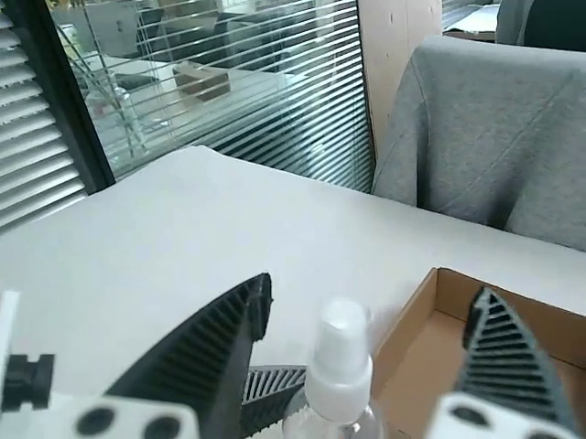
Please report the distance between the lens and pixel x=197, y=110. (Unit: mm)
872 millimetres.
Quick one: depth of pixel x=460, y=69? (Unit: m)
0.461 metres.
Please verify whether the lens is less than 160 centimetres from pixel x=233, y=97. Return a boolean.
True
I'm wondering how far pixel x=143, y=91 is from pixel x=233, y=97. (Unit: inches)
8.8 inches.
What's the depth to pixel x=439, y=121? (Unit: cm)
50.7 centimetres.
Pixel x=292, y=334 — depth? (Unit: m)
0.379 metres.
